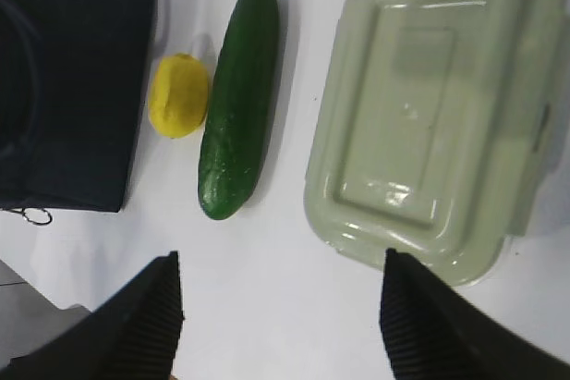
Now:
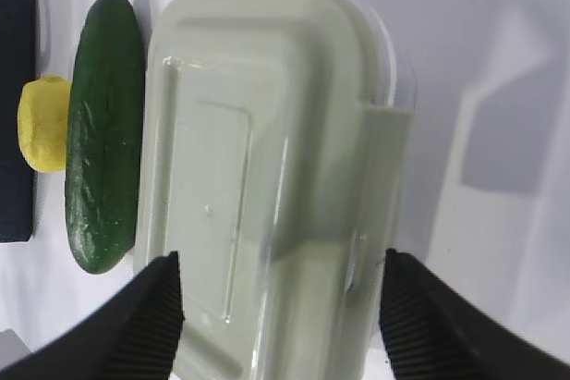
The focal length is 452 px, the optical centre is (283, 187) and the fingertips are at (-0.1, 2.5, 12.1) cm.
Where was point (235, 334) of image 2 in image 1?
[428, 199]
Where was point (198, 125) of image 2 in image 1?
[400, 46]
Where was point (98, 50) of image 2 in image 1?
[251, 24]
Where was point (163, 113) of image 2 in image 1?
[365, 40]
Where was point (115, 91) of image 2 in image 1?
[261, 60]
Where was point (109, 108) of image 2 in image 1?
[255, 73]
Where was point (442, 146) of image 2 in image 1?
out of view
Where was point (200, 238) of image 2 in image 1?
[396, 132]
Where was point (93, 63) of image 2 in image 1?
[245, 36]
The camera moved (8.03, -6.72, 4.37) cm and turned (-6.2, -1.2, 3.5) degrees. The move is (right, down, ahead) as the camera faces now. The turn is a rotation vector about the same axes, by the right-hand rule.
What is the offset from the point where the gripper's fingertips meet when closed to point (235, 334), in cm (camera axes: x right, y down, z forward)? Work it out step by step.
In image 1: (428, 199)
Lens distortion: small
Corrected for the turn = (428, 199) rotated by (6.2, 1.2, -3.5) degrees = (438, 141)
Parallax in x = 438 − 235 = 203 px
Pixels from centre = 438 − 283 = 155 px
Depth = (focal length × move right − pixels from centre × move ahead) / parallax = (452 × 8.03 − 155 × 4.37) / 203 = (3629.56 − 677.35) / 203 = 2952.21 / 203 = 14.5 cm
Right of the camera = (x − centre x) × depth / focal length = (235 − 283) × 14.5 / 452 = -1.5 cm
Down from the camera = (y − centre y) × depth / focal length = (334 − 187) × 14.5 / 452 = 4.7 cm
Offset = (right, down, depth) − fingertips = (-1.5, 4.7, 14.5) − (-0.1, 2.5, 12.1) = (-1.4, 2.2, 2.4) cm
Would closing now pinch that exact spot? no
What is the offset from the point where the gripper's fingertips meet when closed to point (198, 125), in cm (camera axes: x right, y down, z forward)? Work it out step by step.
In image 1: (400, 46)
Lens distortion: small
Corrected for the turn = (400, 46) rotated by (6.2, 1.2, -3.5) degrees = (405, -18)
Parallax in x = 405 − 198 = 207 px
Pixels from centre = 405 − 283 = 122 px
Depth = (focal length × move right − pixels from centre × move ahead) / parallax = (452 × 8.03 − 122 × 4.37) / 207 = (3629.56 − 533.14) / 207 = 3096.42 / 207 = 15.0 cm
Right of the camera = (x − centre x) × depth / focal length = (198 − 283) × 15.0 / 452 = -2.8 cm
Down from the camera = (y − centre y) × depth / focal length = (125 − 187) × 15.0 / 452 = -2.1 cm
Offset = (right, down, depth) − fingertips = (-2.8, -2.1, 15.0) − (-0.1, 2.5, 12.1) = (-2.7, -4.6, 2.9) cm
Would closing now pinch that exact spot? no
